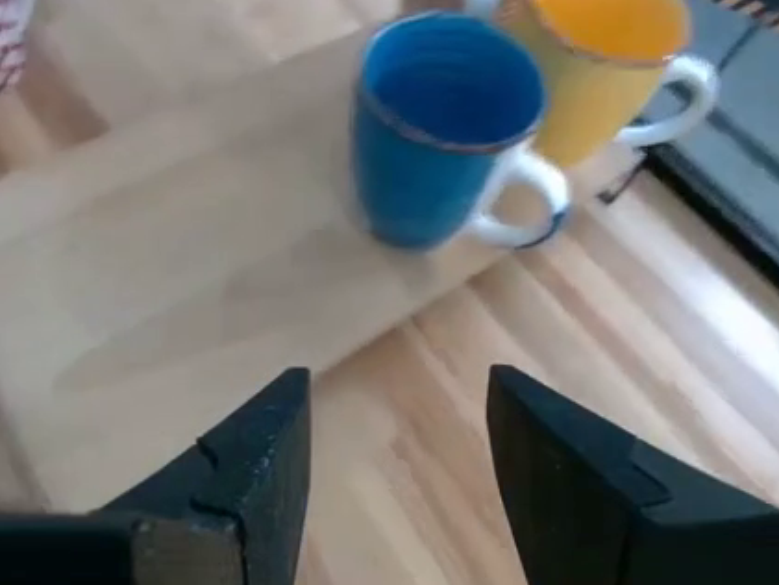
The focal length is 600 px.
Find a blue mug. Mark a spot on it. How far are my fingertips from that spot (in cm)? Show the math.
Where the fingertips would meet: pixel (405, 392), depth ≈ 10.9 cm
Blue mug: pixel (450, 104), depth ≈ 30.8 cm
Ahead = object depth − fingertip depth = 30.8 − 10.9 = 19.9 cm
Right of the fingertips ≈ 4.2 cm
Down from the fingertips ≈ -11.3 cm
Straight-line distance = √(ahead² + right² + down²) = √(19.9² + 4.2² + (-11.3)²) = 23.3 cm
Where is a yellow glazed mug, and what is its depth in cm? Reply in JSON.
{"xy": [598, 21], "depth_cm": 33.2}
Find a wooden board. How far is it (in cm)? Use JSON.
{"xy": [161, 269], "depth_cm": 32.6}
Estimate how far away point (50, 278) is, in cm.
31.8
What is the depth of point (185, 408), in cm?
29.1
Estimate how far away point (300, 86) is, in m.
0.402
